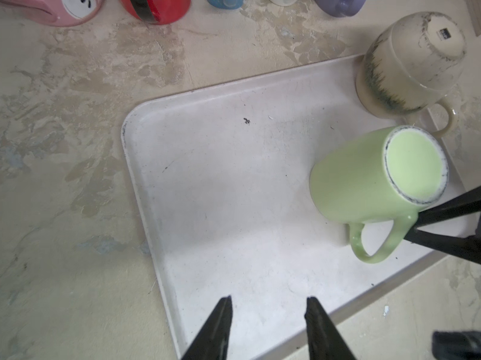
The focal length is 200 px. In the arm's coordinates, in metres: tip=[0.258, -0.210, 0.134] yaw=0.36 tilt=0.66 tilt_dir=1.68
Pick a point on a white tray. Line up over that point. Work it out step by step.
White tray: pixel (241, 238)
Where the gripper would land: (245, 247)
Gap right in the picture ≈ -0.003 m
Gap up in the picture ≈ 0.009 m
Picture right, in the arm's axes = (cos(yaw), sin(yaw)) = (cos(0.36), sin(0.36)) = (0.936, 0.352)
Picture up, in the arm's axes = (-sin(yaw), cos(yaw)) = (-0.352, 0.936)
Move = gap right × picture right + gap up × picture up = -0.003 × (0.936, 0.352) + 0.009 × (-0.352, 0.936) = (-0.006, 0.007) m
Goal = tip + move = (0.258, -0.210) + (-0.006, 0.007) = (0.252, -0.203) m
Distance to move = √((-0.006)² + 0.007²) = 0.009 m
Lined up before moving (within 0.02 m)? 0.009 < 0.02, so yes
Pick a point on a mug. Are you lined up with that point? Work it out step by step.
Mug: pixel (381, 178)
Where the gripper would land: (245, 247)
Gap right in the picture ≈ 0.090 m
Gap up in the picture ≈ 0.056 m
Picture right, in the arm's axes = (cos(yaw), sin(yaw)) = (cos(0.36), sin(0.36)) = (0.936, 0.352)
Picture up, in the arm's axes = (-sin(yaw), cos(yaw)) = (-0.352, 0.936)
Move = gap right × picture right + gap up × picture up = 0.090 × (0.936, 0.352) + 0.056 × (-0.352, 0.936) = (0.065, 0.084) m
Goal = tip + move = (0.258, -0.210) + (0.065, 0.084) = (0.323, -0.126) m
Distance to move = √(0.065² + 0.084²) = 0.106 m
Lined up (within 0.02 m)? 0.106 ≥ 0.02, so no
